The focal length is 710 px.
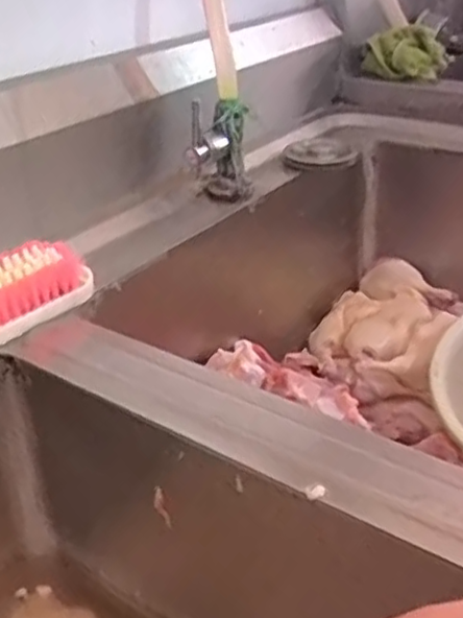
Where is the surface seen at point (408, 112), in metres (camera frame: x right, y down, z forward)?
(0.246, -0.274, 0.980)

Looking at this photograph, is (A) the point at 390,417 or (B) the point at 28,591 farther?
(A) the point at 390,417

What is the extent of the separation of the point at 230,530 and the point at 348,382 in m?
0.38

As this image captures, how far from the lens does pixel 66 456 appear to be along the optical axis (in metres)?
0.52

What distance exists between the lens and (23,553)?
578 millimetres

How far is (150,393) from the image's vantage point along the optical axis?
1.482ft

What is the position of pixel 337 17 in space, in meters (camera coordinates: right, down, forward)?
(0.145, -0.400, 0.963)

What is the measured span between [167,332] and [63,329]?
0.642 feet

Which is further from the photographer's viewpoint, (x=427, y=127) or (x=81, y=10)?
(x=427, y=127)

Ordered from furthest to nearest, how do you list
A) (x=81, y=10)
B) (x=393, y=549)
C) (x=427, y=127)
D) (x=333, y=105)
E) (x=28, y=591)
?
(x=333, y=105)
(x=427, y=127)
(x=81, y=10)
(x=28, y=591)
(x=393, y=549)

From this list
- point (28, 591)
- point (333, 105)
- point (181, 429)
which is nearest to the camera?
point (181, 429)

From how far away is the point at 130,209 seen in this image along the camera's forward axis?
0.68 m

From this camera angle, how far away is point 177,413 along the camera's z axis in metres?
0.43

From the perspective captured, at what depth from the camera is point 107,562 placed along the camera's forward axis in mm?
548

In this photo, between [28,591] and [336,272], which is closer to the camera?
[28,591]

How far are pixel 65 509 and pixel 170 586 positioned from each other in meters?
0.10

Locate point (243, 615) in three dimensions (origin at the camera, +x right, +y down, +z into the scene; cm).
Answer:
(0.8, 20.0, 47.5)

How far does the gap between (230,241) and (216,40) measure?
199 millimetres

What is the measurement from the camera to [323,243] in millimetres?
876

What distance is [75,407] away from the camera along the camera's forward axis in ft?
1.57

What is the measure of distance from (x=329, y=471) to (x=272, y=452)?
0.04 m

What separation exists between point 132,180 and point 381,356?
14.05 inches

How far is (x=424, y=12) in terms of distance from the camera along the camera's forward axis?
1.12m
